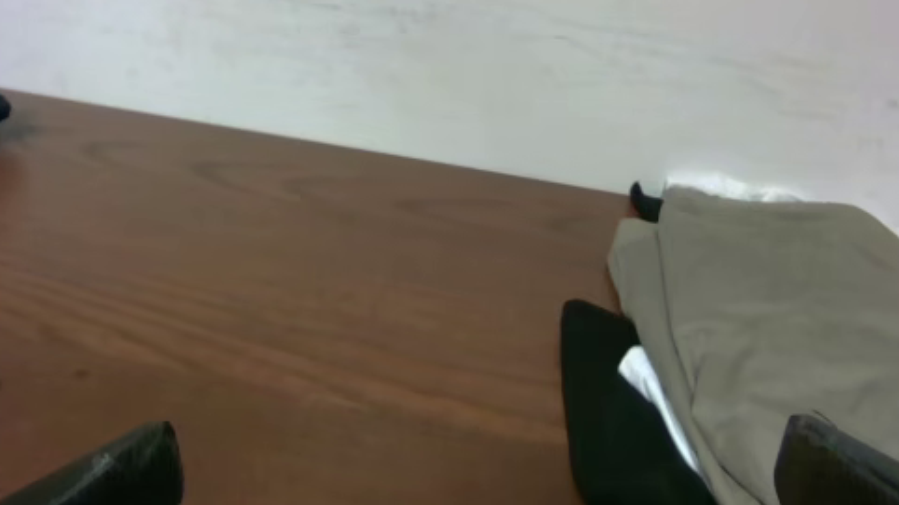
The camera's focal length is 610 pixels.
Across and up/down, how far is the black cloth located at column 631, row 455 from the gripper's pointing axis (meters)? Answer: right by 0.080 m; down by 0.156 m
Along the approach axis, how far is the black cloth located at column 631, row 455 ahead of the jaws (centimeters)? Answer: about 16.8 cm
